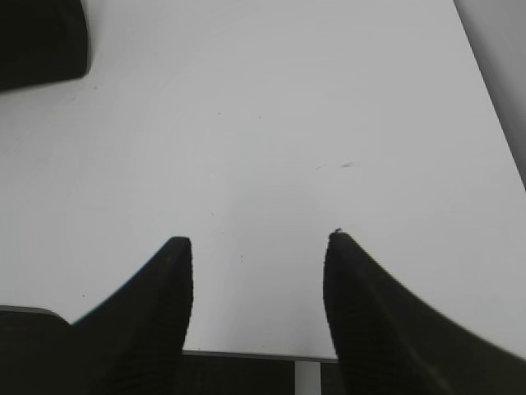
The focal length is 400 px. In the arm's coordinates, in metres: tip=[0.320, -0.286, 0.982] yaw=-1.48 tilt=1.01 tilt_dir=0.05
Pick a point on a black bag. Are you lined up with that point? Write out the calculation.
Black bag: pixel (44, 45)
Where the gripper would land if lowered vertically: (243, 363)
Error right in the picture ≈ -0.171 m
Error up in the picture ≈ 0.244 m
Picture right, in the arm's axes = (cos(yaw), sin(yaw)) = (cos(-1.48), sin(-1.48)) = (0.091, -0.996)
Picture up, in the arm's axes = (-sin(yaw), cos(yaw)) = (0.996, 0.091)
Move = error right · picture right + error up · picture up = -0.171 · (0.091, -0.996) + 0.244 · (0.996, 0.091) = (0.227, 0.193) m
Goal = tip + move = (0.320, -0.286) + (0.227, 0.193) = (0.547, -0.093) m
Distance to move = √(0.227² + 0.193²) = 0.298 m
Lined up (within 0.02 m)? 0.298 ≥ 0.02, so no
